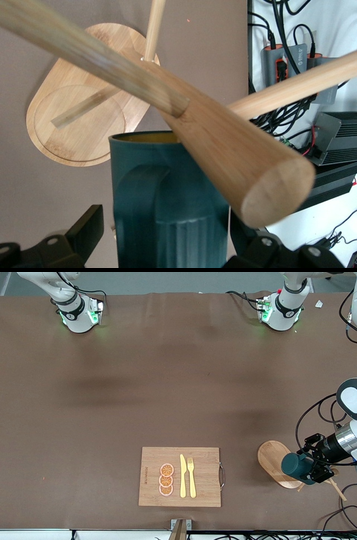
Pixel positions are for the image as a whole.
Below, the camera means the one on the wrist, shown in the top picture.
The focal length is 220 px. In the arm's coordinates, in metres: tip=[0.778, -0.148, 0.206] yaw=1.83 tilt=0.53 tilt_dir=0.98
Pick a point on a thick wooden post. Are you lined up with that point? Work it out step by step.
Thick wooden post: pixel (223, 145)
Where the gripper would land: (125, 122)
Offset right in the image: about 0.002 m
Offset up in the image: about 0.097 m, ignoring height (the point only appears below the landing spot because of the viewpoint)
Image right, in the arm's axes = (cos(yaw), sin(yaw)) = (cos(1.83), sin(1.83)) = (-0.256, 0.967)
Image up, in the arm's axes = (-sin(yaw), cos(yaw)) = (-0.967, -0.256)
Move = offset right * image right + offset up * image up = 0.002 * (-0.256, 0.967) + 0.097 * (-0.967, -0.256) = (-0.094, -0.023) m
New position = tip + move = (0.778, -0.148) + (-0.094, -0.023) = (0.684, -0.171) m
Length of the move = sqrt((-0.094)^2 + (-0.023)^2) = 0.097 m
Lined up (within 0.02 m)? 0.097 >= 0.02, so no
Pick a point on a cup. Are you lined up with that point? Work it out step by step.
Cup: pixel (162, 190)
Where the gripper would land: (125, 122)
Offset right in the image: about -0.012 m, ignoring height (the point only appears right of the landing spot because of the viewpoint)
Offset up in the image: about 0.061 m, ignoring height (the point only appears below the landing spot because of the viewpoint)
Image right, in the arm's axes = (cos(yaw), sin(yaw)) = (cos(1.83), sin(1.83)) = (-0.256, 0.967)
Image up, in the arm's axes = (-sin(yaw), cos(yaw)) = (-0.967, -0.256)
Move = offset right * image right + offset up * image up = -0.012 * (-0.256, 0.967) + 0.061 * (-0.967, -0.256) = (-0.056, -0.027) m
New position = tip + move = (0.778, -0.148) + (-0.056, -0.027) = (0.722, -0.175) m
Length of the move = sqrt((-0.056)^2 + (-0.027)^2) = 0.062 m
Lined up (within 0.02 m)? 0.062 >= 0.02, so no
